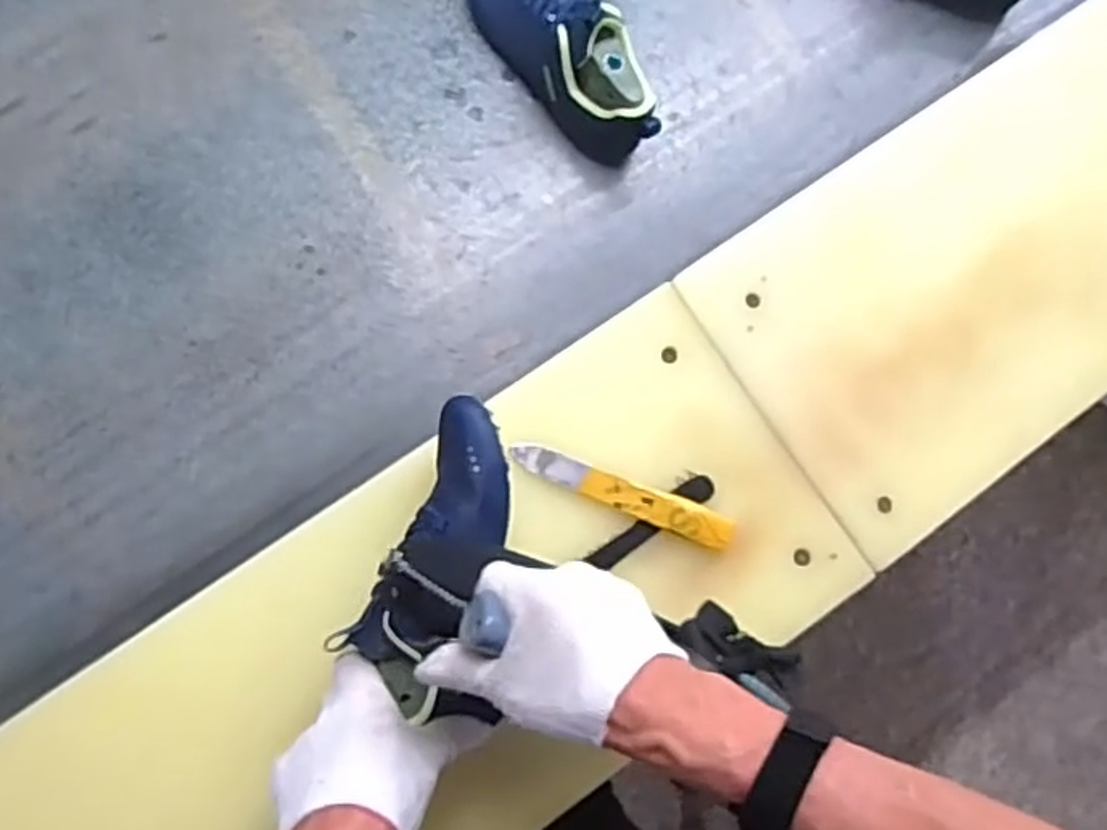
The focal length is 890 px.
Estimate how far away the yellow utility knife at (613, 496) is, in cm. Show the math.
Opposite edges: (508, 447), (732, 536)
True size parallel to the image plane ≈ 17.2 cm
Size in pixels = √((732 − 508)² + (536 − 447)²) = 241 px
Distance from the camera = focal length × true size / size in pixels = 890 × 17.2 / 241 = 63.5 cm
